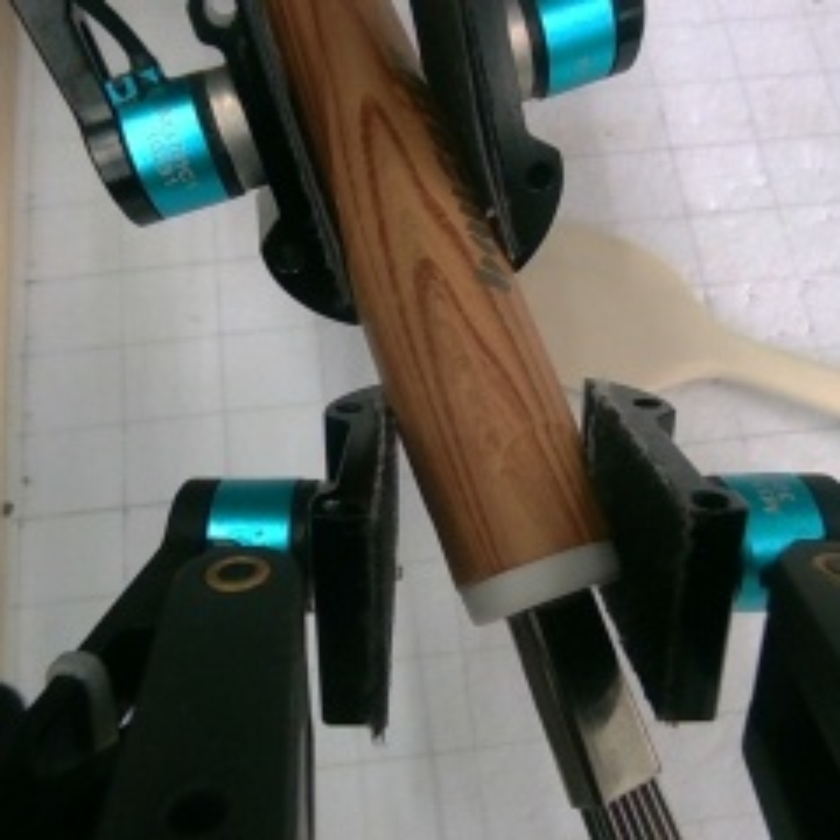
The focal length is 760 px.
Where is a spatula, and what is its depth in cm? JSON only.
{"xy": [628, 323], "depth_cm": 17.7}
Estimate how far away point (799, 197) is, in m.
0.194
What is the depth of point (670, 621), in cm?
7.1
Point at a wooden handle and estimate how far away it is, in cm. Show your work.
Location: (467, 372)
Opposite edges: (360, 318), (509, 267)
Apparent span = √((509 − 360)² + (318 − 267)²) = 157 px
Real span ≈ 1.9 cm
Depth = focal length × real span / apparent span = 760 × 1.9 / 157 = 9.2 cm
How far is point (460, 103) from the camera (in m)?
0.091
